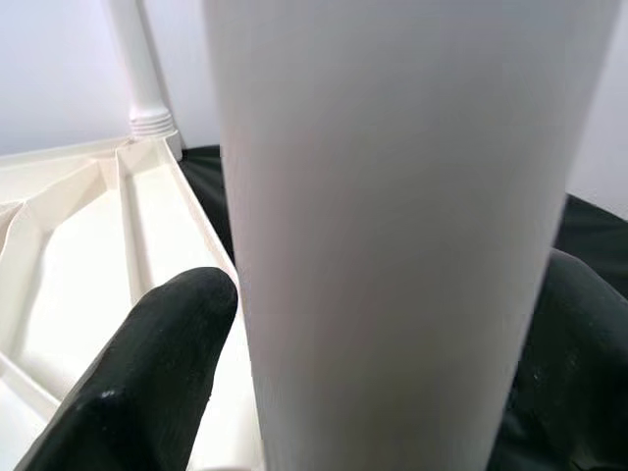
Prompt: Estimate the camera's range to the spot at column 140, row 331. In millimetres, please.
Response: About 66 mm

Prompt: So how far away from us is the spot at column 163, row 67 in this picture (millimetres)?
Response: About 455 mm

Prompt: checking depth order, the spot at column 148, row 127 or the spot at column 203, row 332 nearer the camera?
Response: The spot at column 203, row 332

Prompt: What's the z-distance of the spot at column 183, row 421 from the camera (millimetres)?
Response: About 65 mm

Prompt: Is the spot at column 186, row 369 located more distant from the camera compared to the spot at column 130, row 69?
Response: No

Prompt: how far the spot at column 186, row 369 from the spot at column 203, row 332
In millimetres, please.
Response: About 8 mm

